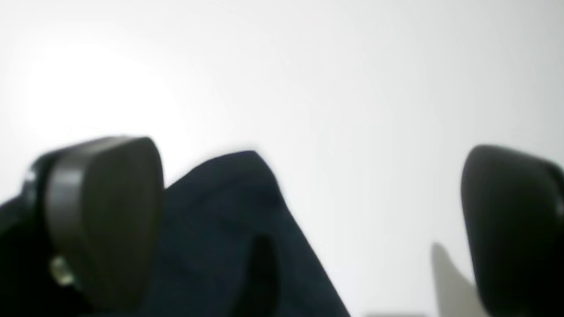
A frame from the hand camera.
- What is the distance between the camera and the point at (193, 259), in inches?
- Looks like 8 in.
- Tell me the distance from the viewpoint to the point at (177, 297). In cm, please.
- It's about 21 cm away.
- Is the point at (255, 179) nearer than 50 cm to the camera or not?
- Yes.
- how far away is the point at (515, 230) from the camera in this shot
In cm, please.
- I'd estimate 7 cm.
